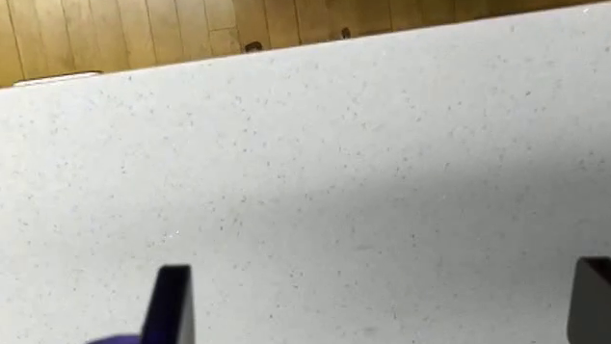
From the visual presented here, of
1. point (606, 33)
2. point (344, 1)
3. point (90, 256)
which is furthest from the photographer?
point (344, 1)

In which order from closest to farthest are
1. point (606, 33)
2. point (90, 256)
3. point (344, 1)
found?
1. point (606, 33)
2. point (90, 256)
3. point (344, 1)

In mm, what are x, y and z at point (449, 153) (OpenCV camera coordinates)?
(103, -13, 521)

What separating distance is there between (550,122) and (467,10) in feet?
3.227

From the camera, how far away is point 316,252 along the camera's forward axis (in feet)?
1.787

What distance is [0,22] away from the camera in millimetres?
1604

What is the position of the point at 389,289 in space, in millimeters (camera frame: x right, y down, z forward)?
(64, 91, 546)

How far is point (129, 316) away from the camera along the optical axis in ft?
1.865

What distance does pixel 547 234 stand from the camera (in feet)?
1.733

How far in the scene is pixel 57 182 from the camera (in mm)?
551

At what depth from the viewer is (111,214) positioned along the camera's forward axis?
0.552 m

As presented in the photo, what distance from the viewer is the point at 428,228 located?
53.5 cm

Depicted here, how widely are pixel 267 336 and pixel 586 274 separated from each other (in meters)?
0.429

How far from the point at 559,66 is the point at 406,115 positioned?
106 mm

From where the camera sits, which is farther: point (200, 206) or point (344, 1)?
point (344, 1)

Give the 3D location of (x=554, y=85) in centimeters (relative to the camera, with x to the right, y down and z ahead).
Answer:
(17.0, -5.9, 50.7)

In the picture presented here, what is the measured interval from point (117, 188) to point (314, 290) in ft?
0.574

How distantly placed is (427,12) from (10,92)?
1.061 m

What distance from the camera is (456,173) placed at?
52.4 cm

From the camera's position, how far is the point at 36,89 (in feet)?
1.757

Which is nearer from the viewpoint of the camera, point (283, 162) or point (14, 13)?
point (283, 162)

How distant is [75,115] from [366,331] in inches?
11.15
